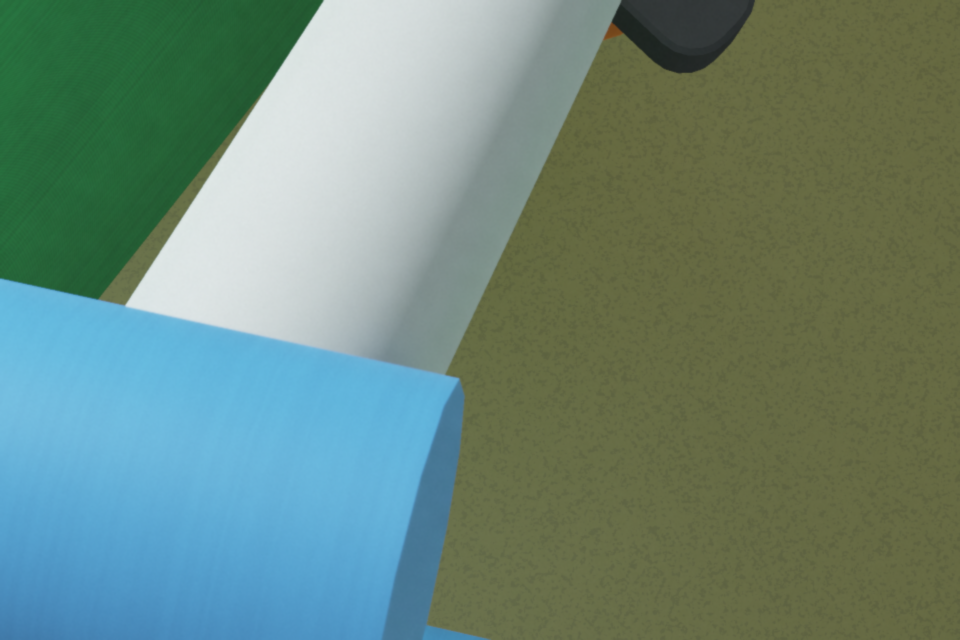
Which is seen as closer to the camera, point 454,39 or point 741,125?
point 454,39

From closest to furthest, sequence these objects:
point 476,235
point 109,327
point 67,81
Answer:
point 109,327
point 476,235
point 67,81

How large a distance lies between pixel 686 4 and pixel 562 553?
21.1 centimetres

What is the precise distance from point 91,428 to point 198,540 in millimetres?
24

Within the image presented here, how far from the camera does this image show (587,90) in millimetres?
993

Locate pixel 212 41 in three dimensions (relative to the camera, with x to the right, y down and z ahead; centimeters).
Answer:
(-9.2, -9.6, 92.2)

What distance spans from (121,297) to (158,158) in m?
0.055

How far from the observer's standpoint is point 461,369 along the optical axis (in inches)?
37.22

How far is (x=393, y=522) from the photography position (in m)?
0.385

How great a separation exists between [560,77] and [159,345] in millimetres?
144

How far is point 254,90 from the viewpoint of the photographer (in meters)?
0.983

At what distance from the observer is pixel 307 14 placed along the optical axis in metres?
0.990

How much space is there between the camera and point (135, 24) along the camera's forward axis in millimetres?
857

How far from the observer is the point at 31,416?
0.391 m

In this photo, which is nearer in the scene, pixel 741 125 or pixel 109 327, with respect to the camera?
pixel 109 327

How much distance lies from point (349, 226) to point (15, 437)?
8.1 centimetres

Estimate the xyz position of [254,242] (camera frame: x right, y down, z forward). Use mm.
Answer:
(-37, -13, 440)

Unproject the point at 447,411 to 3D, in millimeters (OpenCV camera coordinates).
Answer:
(-5, 14, 407)

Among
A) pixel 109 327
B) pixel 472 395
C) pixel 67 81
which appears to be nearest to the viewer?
pixel 109 327

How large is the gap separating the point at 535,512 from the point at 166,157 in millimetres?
180

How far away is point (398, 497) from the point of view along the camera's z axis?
38.7cm

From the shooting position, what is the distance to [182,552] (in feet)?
1.262
